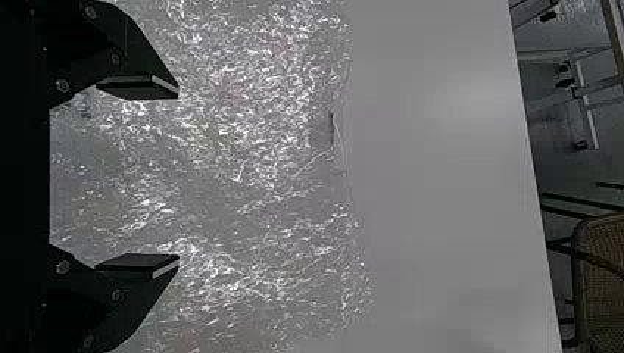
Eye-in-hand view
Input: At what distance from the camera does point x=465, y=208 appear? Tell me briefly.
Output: Point x=465, y=208 has a depth from the camera of 0.323 m.
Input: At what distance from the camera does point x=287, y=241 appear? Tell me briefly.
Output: Point x=287, y=241 has a depth from the camera of 0.237 m.
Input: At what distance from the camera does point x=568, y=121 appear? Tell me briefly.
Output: Point x=568, y=121 has a depth from the camera of 1.741 m.
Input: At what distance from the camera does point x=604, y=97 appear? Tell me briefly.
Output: Point x=604, y=97 has a depth from the camera of 1.860 m.
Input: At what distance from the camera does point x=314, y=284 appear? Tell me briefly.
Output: Point x=314, y=284 has a depth from the camera of 0.242 m.
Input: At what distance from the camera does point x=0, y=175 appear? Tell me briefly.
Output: Point x=0, y=175 has a depth from the camera of 0.081 m.
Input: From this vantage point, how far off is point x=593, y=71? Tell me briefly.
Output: Measured from the camera, point x=593, y=71 is 1.826 m away.
